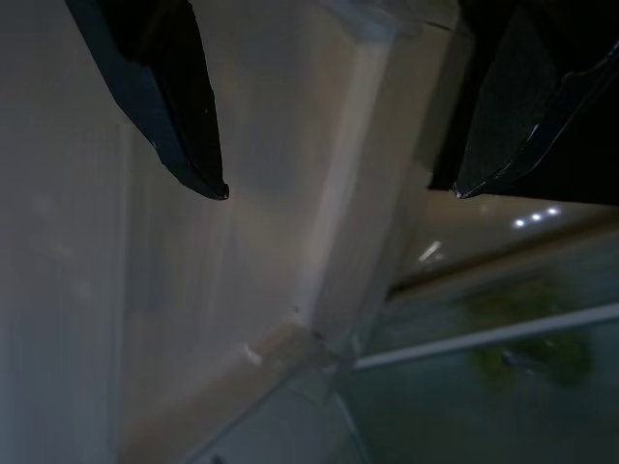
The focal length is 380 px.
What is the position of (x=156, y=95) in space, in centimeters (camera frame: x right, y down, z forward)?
(-2.8, -2.7, 7.0)

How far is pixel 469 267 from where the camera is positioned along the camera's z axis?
0.925 m

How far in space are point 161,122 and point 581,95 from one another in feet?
0.254

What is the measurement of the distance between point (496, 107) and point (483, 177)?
0.057 feet

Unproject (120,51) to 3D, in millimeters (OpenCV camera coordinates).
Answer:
(-31, -31, 63)

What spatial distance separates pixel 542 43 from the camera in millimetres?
70

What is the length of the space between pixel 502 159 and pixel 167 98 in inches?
2.92

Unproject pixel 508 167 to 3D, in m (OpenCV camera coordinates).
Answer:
(0.046, -0.017, 0.087)

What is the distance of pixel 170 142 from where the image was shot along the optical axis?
8.0 cm

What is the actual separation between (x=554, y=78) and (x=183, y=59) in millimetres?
69

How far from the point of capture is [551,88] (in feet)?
0.225

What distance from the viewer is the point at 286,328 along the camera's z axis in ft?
1.741

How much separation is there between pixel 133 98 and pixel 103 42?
10 millimetres

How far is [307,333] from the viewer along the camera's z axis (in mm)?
550

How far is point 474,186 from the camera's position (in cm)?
10.4

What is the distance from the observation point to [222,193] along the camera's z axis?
0.358 ft

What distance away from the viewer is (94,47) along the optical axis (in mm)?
63

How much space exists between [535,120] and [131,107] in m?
0.078
